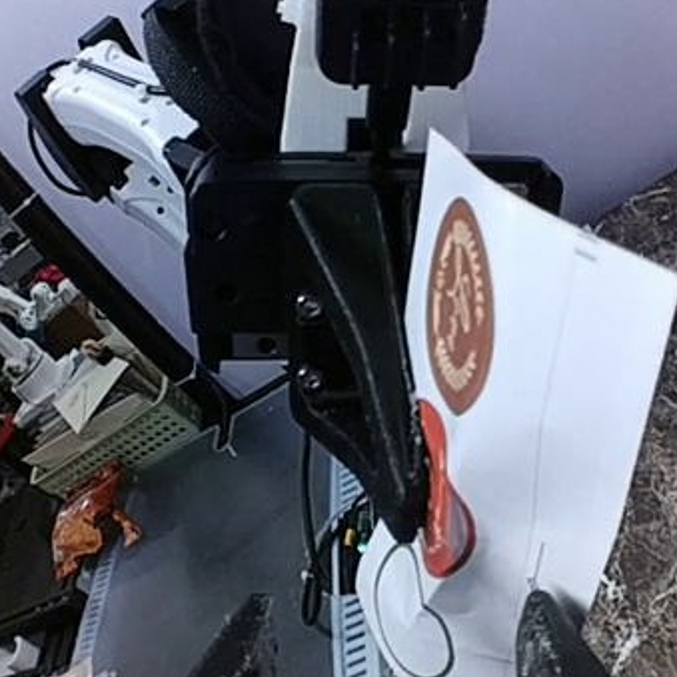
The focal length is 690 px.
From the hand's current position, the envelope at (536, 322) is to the right.
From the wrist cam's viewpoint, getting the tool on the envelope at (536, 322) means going up.
